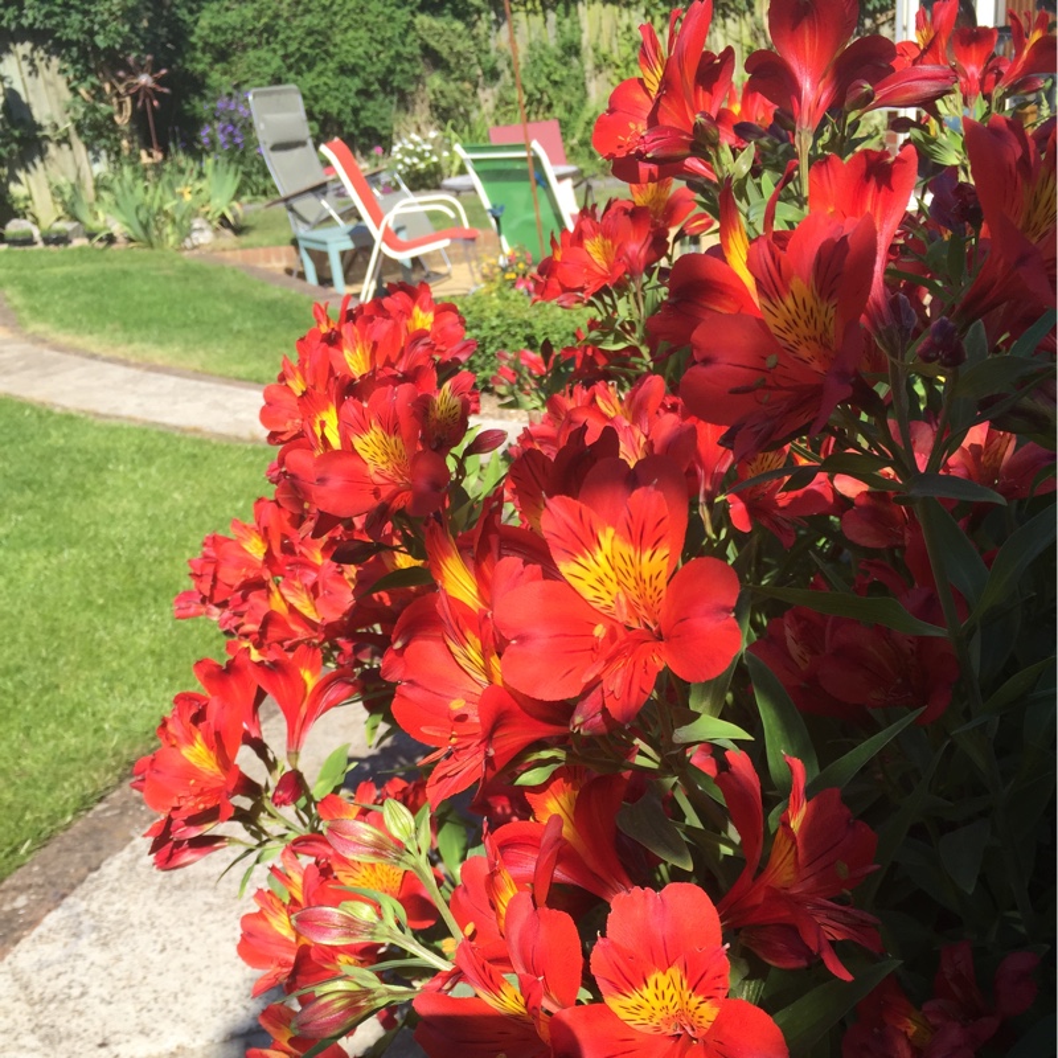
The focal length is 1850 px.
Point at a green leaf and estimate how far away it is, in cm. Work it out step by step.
Position in the image: (853, 609)
Endpoints: (750, 586), (946, 631)
Size in pixels = sqrt((946 - 750)^2 + (631 - 586)^2) = 201 px
True size: about 5.8 cm
Distance from the camera = focal length * true size / size in pixels = 1850 * 5.8 / 201 = 53.4 cm
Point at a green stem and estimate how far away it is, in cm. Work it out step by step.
Position in the image: (950, 610)
Endpoints: (918, 504), (979, 713)
Size in pixels = sqrt((979 - 918)^2 + (713 - 504)^2) = 218 px
True size: about 6.4 cm
Distance from the camera = focal length * true size / size in pixels = 1850 * 6.4 / 218 = 54.3 cm
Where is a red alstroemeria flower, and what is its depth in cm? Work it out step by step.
Position in the image: (464, 667)
Endpoints: (467, 786), (483, 519)
Size in pixels = sqrt((483 - 467)^2 + (786 - 519)^2) = 267 px
True size: about 7.8 cm
Distance from the camera = focal length * true size / size in pixels = 1850 * 7.8 / 267 = 54.0 cm
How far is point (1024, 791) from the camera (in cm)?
56.9
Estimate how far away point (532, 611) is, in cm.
51.5
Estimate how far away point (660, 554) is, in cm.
51.6
